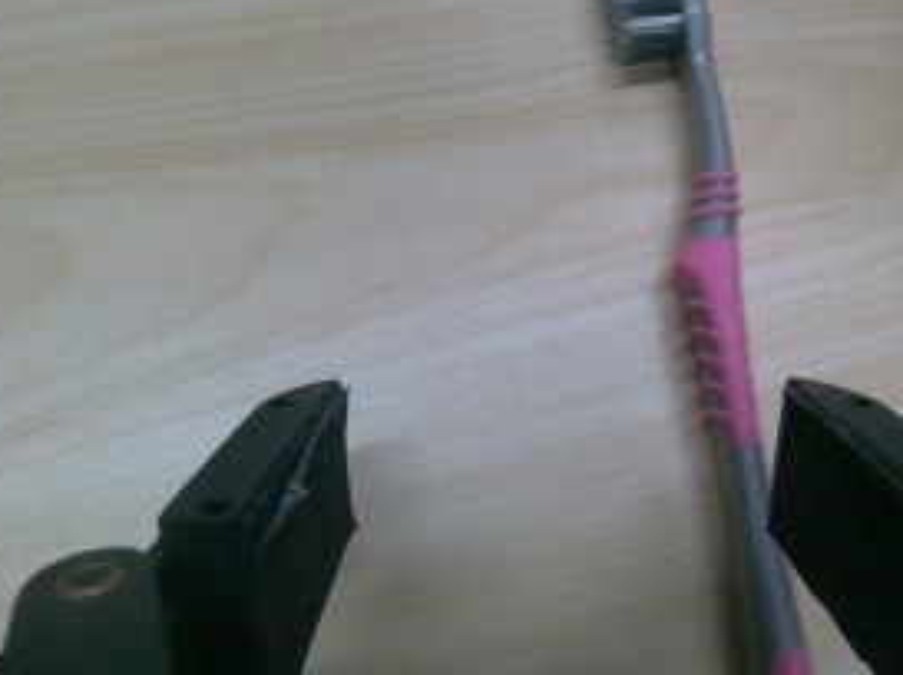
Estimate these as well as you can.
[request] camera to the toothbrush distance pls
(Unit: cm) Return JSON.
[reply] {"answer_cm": 13.6}
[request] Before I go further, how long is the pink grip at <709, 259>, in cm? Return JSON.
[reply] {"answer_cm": 3.2}
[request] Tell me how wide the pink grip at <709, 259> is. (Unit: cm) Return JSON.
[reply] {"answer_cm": 1.0}
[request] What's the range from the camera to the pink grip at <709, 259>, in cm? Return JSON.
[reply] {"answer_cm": 12.4}
